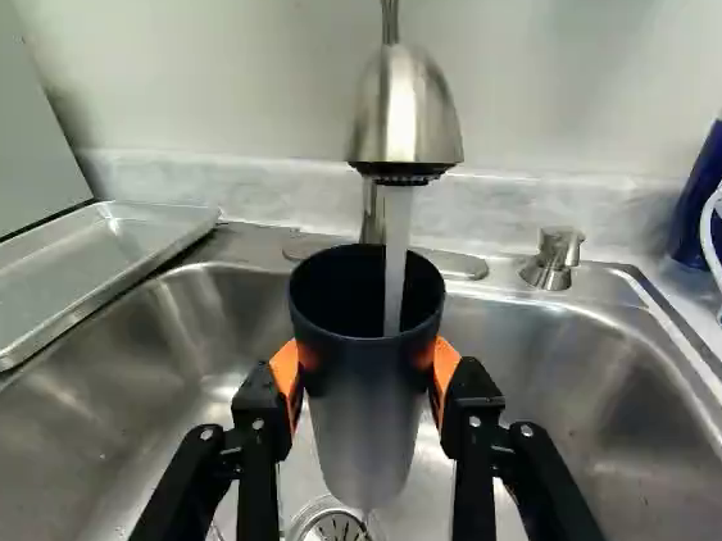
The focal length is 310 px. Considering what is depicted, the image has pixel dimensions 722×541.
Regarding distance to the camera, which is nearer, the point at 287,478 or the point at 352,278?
the point at 352,278

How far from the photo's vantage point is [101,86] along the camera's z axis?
0.474 meters

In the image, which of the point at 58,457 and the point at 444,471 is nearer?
the point at 58,457

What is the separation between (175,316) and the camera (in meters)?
0.395

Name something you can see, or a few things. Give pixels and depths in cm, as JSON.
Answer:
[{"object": "faucet", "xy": [405, 107], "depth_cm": 12.4}, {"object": "silver tray", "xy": [116, 246], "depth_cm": 44.0}, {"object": "dark cup", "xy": [362, 419], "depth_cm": 13.1}, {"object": "small metal knob", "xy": [555, 257], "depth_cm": 32.5}, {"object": "steel sink", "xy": [607, 394], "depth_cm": 29.7}]

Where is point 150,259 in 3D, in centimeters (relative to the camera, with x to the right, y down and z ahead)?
(-24.2, -1.2, 35.5)

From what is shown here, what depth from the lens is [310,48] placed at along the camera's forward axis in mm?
390

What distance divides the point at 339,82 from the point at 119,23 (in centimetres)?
31.1

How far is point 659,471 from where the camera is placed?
0.757 ft

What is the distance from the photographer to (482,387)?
12.6 cm

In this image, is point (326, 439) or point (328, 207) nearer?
point (326, 439)

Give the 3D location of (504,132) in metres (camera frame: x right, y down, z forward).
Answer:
(0.177, -0.169, 0.388)

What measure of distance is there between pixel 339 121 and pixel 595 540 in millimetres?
452

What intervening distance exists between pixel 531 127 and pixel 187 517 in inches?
18.19

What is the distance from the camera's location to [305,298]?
150 millimetres

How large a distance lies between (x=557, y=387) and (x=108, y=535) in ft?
1.692

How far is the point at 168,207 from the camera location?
49.4 centimetres

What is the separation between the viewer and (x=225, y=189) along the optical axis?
0.485m
